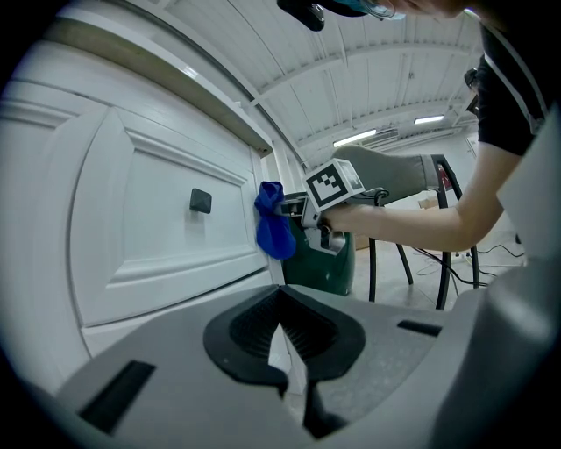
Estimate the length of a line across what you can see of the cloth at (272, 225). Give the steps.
True span: about 16.9 cm
Edge pixels: (262, 182), (280, 259)
Span in pixels = sqrt((280 - 262)^2 + (259 - 182)^2) = 79 px
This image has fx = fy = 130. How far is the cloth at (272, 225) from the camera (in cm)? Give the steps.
Distance = focal length * true span / span in pixels = 130 * 16.9 / 79 = 27.8 cm
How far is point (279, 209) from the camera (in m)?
0.275
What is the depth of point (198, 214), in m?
0.166
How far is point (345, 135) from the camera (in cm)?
274.7
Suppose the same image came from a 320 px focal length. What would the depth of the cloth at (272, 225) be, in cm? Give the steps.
Distance = focal length * true span / span in pixels = 320 * 16.9 / 79 = 68.5 cm
